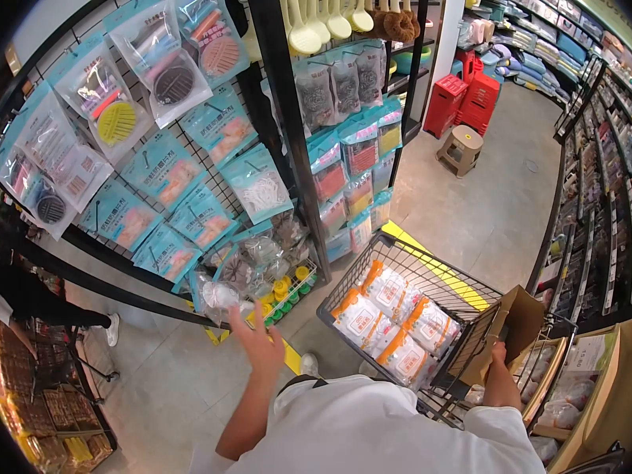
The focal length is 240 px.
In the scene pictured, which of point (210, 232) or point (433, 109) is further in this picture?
point (433, 109)

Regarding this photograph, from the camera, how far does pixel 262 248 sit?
2.349ft

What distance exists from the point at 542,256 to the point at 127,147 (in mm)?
2232

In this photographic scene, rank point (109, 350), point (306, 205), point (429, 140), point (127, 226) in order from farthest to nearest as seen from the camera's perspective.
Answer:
1. point (429, 140)
2. point (109, 350)
3. point (306, 205)
4. point (127, 226)

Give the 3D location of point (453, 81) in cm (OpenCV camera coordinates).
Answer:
(110.5, -126.9, 144.4)

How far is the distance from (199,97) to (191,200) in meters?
0.277

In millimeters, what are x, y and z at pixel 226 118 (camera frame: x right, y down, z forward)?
(-185, -241, 432)

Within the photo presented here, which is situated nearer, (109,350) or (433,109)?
(109,350)

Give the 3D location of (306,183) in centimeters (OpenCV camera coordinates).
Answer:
(-2.4, -13.9, 62.7)

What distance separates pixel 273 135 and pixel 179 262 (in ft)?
1.303

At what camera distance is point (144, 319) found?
1.370 metres

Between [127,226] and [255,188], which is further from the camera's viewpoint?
[255,188]

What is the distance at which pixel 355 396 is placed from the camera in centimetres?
36.1

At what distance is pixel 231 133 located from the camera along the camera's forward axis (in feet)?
1.509

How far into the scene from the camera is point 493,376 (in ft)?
1.277

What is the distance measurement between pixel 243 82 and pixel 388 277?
2.712 ft

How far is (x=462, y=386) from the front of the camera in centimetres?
60.0

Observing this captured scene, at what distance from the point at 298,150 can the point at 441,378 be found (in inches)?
31.53

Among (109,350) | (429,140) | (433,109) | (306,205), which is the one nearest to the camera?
(306,205)

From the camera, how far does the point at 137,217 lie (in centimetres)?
41.0

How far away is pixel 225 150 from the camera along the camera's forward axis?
0.482 meters

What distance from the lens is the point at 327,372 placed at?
1.213 meters

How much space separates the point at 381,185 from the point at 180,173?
86.2 centimetres
